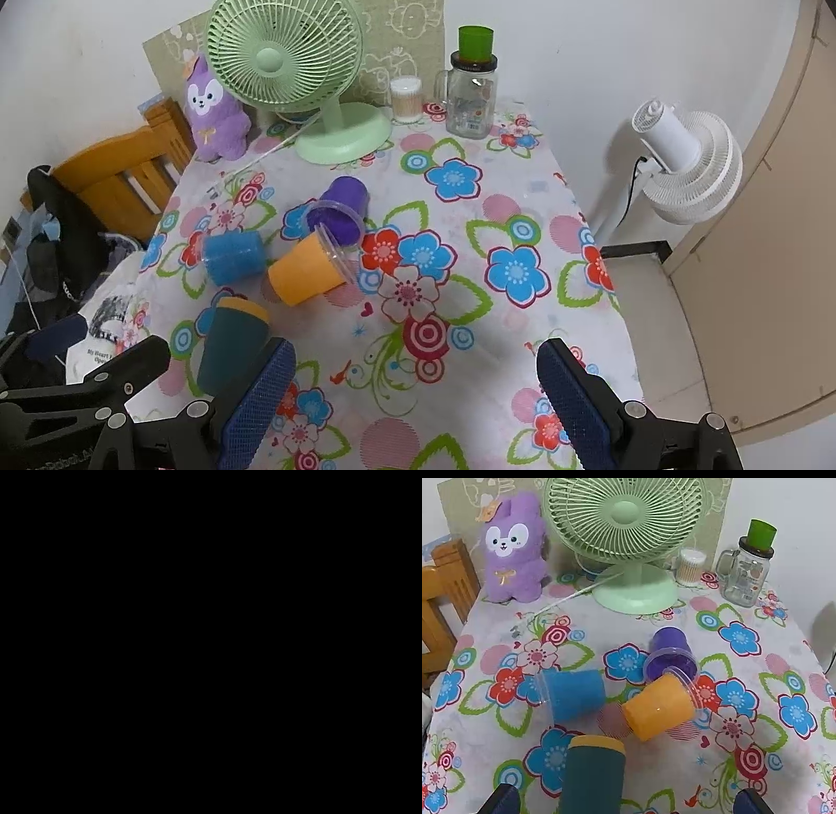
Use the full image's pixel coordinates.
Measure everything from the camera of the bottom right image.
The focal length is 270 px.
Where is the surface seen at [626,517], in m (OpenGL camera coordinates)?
(-0.004, 0.172, -0.328)

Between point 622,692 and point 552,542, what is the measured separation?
38.5cm

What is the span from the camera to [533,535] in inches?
18.32

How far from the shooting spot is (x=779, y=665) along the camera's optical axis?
442 mm

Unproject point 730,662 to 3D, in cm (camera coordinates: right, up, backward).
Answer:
(17.3, -2.2, -43.8)

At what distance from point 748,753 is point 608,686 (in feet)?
0.736

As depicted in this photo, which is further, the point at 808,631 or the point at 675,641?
the point at 808,631

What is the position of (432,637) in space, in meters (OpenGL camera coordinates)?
(-0.554, 0.060, -0.625)

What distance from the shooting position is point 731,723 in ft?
1.167

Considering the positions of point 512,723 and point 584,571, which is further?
point 584,571

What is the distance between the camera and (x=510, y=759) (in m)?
0.306

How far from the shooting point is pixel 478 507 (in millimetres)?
455

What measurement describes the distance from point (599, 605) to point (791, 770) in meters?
0.442

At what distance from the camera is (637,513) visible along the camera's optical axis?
323mm

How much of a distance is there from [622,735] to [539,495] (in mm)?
481

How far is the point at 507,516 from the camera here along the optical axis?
0.448 meters

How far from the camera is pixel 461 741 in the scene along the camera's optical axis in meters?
0.318

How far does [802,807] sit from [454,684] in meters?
0.579

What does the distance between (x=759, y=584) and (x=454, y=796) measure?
647 millimetres

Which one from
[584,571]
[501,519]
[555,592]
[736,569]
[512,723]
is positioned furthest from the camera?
[584,571]

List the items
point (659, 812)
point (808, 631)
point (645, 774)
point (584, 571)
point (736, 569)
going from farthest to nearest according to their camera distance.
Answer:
point (808, 631) → point (584, 571) → point (736, 569) → point (645, 774) → point (659, 812)

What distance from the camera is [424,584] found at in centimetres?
50.2

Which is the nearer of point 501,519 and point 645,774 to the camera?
point 645,774
